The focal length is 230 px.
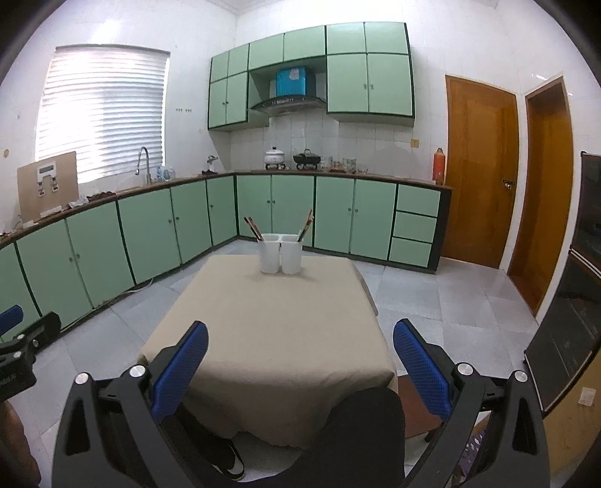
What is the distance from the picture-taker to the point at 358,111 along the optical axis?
167.6cm

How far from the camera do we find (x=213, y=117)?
228.7cm

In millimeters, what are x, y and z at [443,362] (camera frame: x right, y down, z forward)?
(63, 47, 79)

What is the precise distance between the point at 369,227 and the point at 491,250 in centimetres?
154.3

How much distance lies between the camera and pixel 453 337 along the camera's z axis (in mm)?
1110

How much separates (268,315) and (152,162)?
7.229 feet

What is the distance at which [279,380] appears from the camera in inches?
16.17

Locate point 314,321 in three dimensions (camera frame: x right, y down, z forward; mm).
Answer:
(34, 167, 564)

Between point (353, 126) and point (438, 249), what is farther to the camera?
point (353, 126)

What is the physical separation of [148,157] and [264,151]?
4.777 feet

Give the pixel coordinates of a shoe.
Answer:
(229, 457)

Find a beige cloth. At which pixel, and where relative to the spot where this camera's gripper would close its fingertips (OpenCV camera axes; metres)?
[270, 323], offset (-0.076, 0.133, 0.426)

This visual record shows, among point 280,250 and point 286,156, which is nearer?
point 280,250

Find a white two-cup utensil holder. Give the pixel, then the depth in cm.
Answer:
[281,253], 77.3 cm

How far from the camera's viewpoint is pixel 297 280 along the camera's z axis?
0.757 meters

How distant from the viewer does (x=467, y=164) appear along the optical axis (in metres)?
1.768

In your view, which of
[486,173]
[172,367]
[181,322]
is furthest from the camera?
[486,173]

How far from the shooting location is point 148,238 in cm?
151.6

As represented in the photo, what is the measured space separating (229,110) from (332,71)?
1252 mm

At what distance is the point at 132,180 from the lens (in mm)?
1695
